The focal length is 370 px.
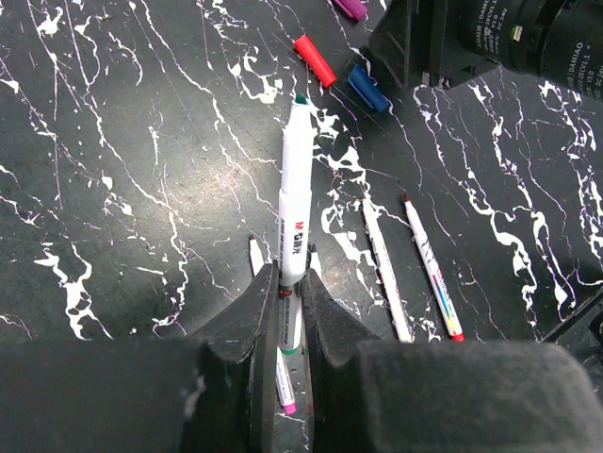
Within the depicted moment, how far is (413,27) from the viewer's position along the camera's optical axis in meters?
0.23

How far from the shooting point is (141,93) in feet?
0.84

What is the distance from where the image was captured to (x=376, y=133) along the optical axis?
311 millimetres

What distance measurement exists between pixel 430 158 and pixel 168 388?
0.33 meters

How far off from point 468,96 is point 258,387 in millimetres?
351

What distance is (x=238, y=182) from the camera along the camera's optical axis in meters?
0.27

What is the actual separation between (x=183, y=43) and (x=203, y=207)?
120 mm

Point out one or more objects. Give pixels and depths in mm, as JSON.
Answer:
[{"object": "green-tipped pen", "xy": [294, 202], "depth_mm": 113}, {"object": "blue cap", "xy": [367, 87], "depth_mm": 300}]

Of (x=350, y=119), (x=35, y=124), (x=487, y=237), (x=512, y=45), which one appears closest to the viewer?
(x=512, y=45)

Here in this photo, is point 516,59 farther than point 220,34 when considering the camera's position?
No

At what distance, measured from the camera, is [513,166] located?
0.35 m

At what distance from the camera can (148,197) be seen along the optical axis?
0.25m

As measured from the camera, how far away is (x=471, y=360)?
0.03m

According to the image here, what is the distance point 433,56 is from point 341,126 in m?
0.09

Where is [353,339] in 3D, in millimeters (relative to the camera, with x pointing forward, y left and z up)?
(80, -13, -24)

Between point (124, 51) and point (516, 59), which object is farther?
point (124, 51)

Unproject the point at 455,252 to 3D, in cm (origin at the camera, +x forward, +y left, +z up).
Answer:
(32.8, -14.3, -2.1)

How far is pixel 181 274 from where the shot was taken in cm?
25.8
